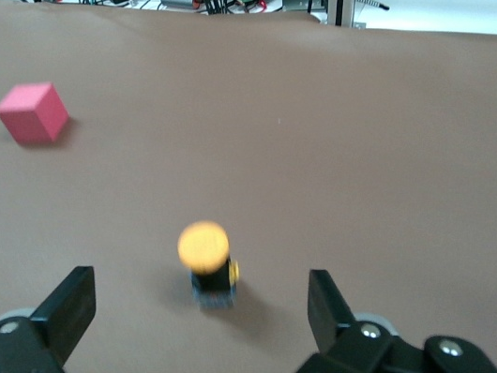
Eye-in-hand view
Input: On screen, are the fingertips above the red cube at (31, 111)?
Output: no
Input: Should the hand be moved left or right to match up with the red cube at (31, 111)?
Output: left
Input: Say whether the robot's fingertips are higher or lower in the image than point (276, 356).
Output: higher
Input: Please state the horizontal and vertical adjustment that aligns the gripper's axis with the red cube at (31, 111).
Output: 24.6 cm to the left, 8.9 cm up
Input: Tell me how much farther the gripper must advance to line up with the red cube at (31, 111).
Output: around 32.2 cm
